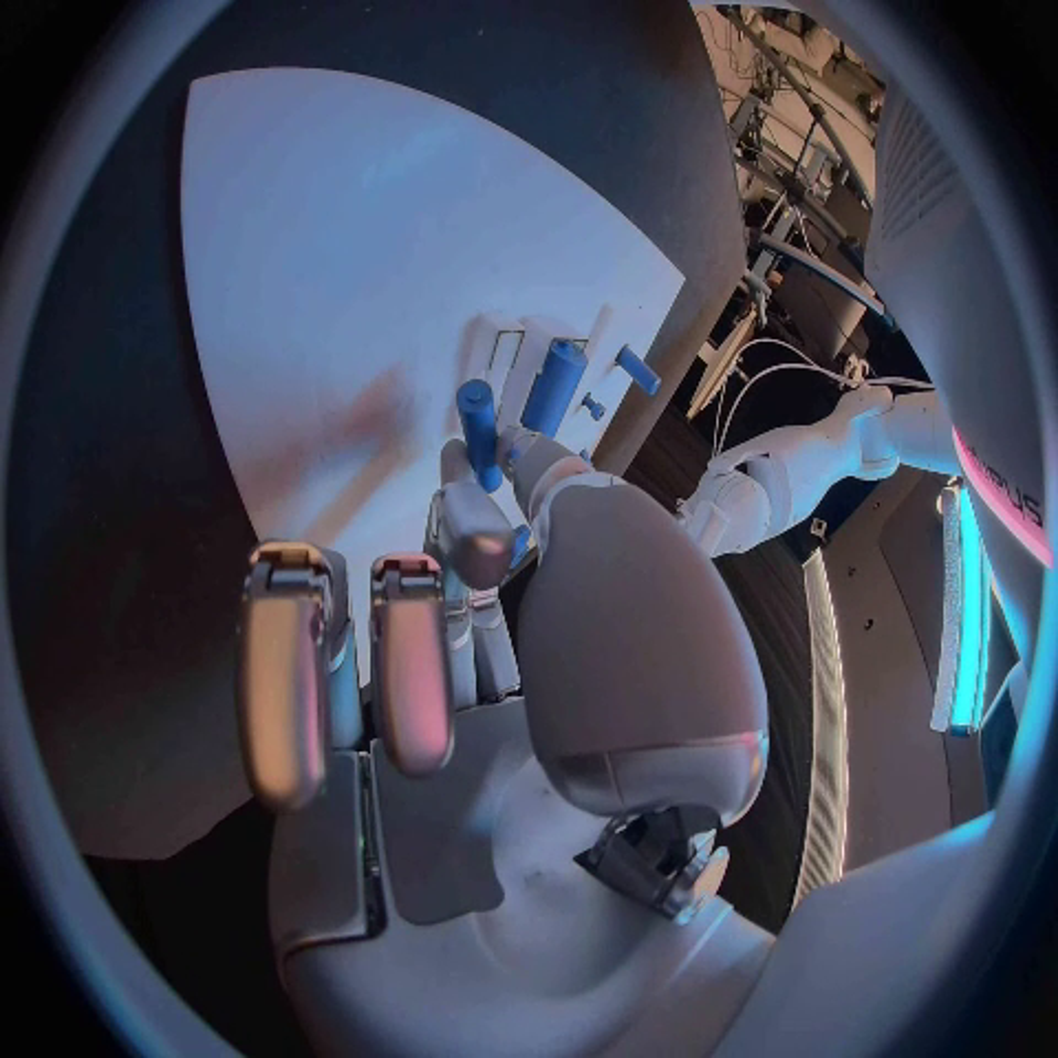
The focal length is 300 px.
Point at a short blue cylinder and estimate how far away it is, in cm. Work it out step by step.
Pixel: (556, 384)
Endpoints: (535, 379), (572, 395)
Apparent size = √((572 - 535)² + (395 - 379)²) = 40 px
True size ≈ 2.2 cm
Distance = focal length · true size / apparent size = 300 · 2.2 / 40 = 16.5 cm
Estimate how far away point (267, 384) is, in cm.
7.1
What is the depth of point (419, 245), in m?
0.082
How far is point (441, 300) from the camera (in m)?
0.104
